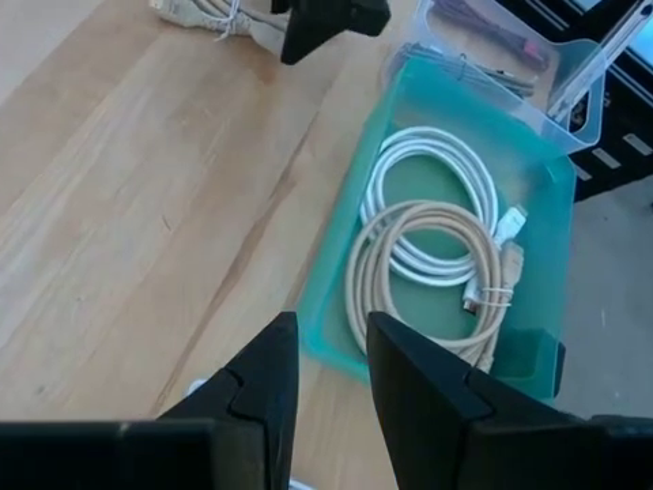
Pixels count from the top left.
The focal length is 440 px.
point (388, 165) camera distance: 388 millimeters.
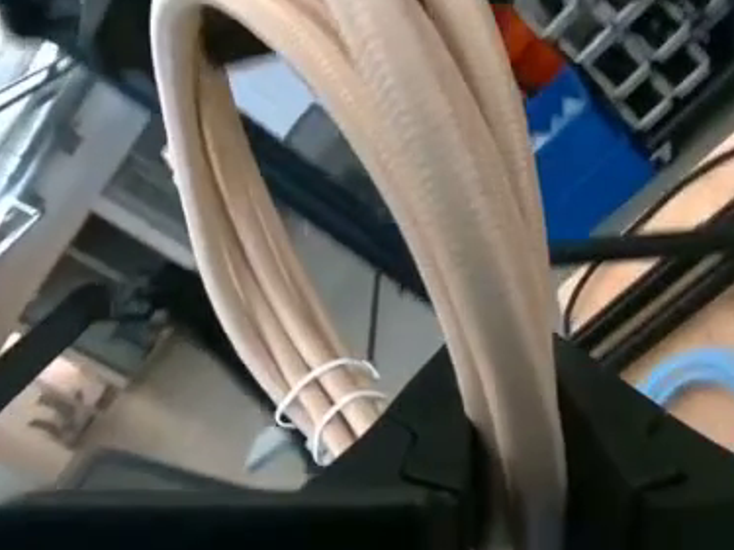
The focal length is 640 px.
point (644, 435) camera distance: 65 millimeters.
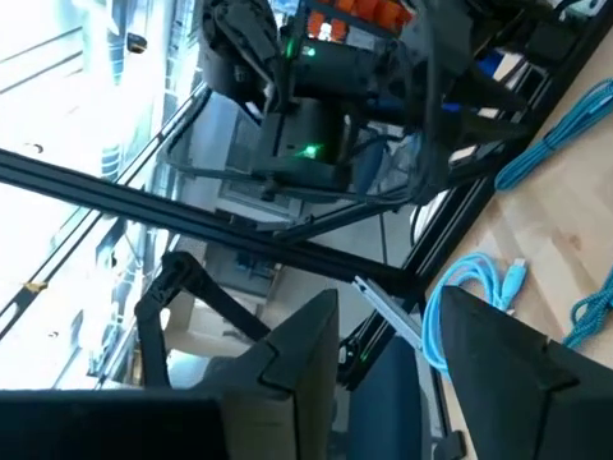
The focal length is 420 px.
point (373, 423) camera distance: 1361 millimeters.
